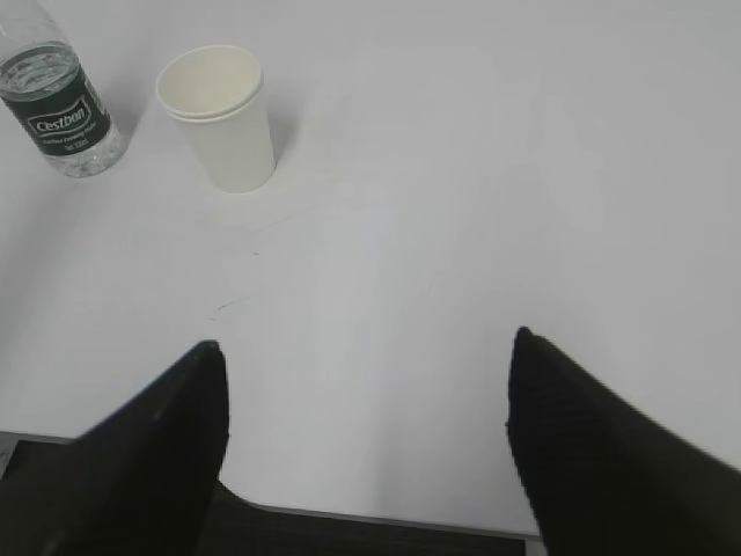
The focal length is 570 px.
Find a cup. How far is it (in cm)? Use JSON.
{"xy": [220, 116], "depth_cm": 36.5}
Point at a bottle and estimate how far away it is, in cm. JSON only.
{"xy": [58, 104], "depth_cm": 40.5}
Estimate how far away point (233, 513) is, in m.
0.315
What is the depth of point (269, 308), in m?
0.384
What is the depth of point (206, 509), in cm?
10.7
